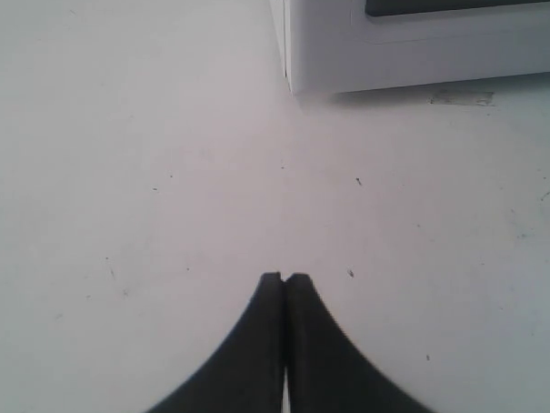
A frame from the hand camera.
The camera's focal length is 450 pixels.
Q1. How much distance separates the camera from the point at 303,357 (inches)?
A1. Around 3.1in

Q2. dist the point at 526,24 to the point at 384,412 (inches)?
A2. Around 13.9in

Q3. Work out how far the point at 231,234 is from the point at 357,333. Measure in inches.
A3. Around 3.8in

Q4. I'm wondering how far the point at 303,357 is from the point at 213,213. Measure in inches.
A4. Around 8.5in

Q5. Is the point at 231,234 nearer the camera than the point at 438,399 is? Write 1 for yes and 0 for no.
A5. 0

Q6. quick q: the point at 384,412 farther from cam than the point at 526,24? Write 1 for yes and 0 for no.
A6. 0

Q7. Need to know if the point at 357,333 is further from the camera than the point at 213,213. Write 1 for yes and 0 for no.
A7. 0

